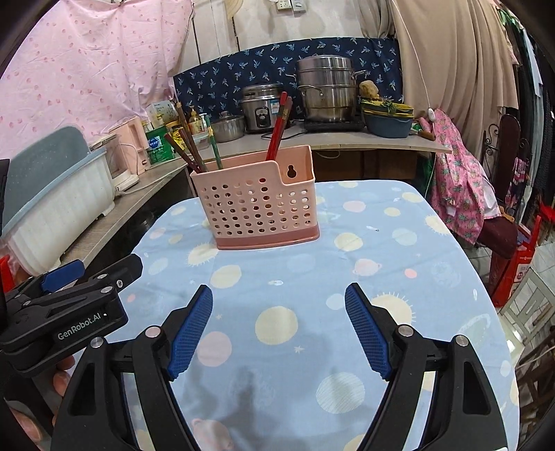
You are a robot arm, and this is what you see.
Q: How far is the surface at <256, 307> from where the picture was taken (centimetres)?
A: 27.0 cm
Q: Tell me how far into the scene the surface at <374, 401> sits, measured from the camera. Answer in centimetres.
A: 14.7 cm
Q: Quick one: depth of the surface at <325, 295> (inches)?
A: 10.5 in
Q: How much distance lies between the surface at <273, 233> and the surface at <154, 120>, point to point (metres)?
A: 1.191 m
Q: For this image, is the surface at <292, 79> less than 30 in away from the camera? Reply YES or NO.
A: NO
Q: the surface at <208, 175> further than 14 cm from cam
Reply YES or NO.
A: YES
